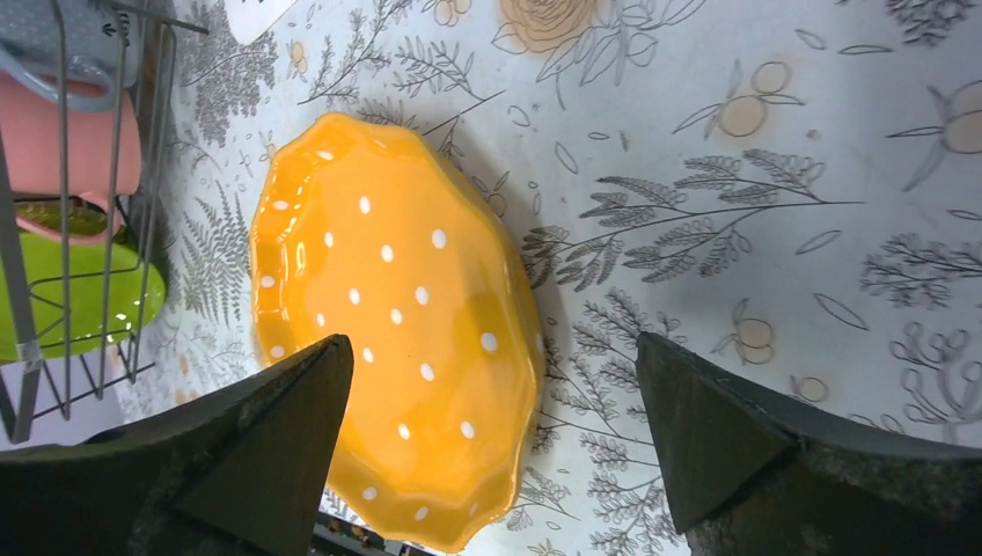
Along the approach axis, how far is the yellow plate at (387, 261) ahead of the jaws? 0.070 m.
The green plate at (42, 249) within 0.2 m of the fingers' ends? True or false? False.
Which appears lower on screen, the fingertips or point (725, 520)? Point (725, 520).
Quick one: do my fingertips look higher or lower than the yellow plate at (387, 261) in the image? Lower.
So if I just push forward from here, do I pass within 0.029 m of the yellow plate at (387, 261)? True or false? False.
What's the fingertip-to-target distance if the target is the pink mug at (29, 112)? 0.352 m.
